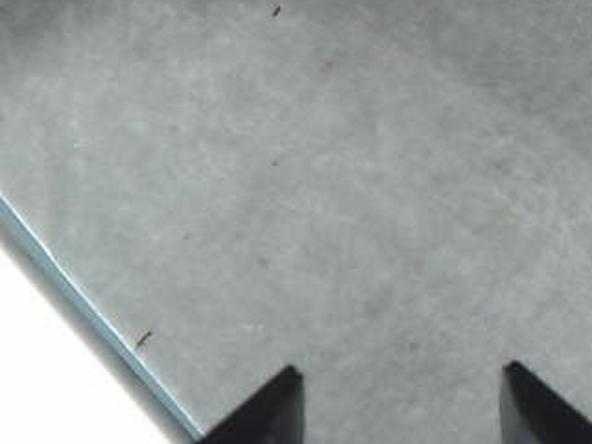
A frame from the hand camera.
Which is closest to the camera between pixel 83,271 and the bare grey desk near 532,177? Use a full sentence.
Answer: Looking at pixel 83,271 and the bare grey desk near 532,177, what sits nearer the lens is the bare grey desk near 532,177.
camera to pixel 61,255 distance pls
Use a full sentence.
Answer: Seen from the camera, pixel 61,255 lies at a depth of 15.4 in.
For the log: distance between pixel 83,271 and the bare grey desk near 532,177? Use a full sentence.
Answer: The straight-line distance between pixel 83,271 and the bare grey desk near 532,177 is 7.9 in.
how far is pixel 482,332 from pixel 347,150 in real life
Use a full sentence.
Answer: Measured in 3D, the distance from pixel 347,150 to pixel 482,332 is 3.8 in.
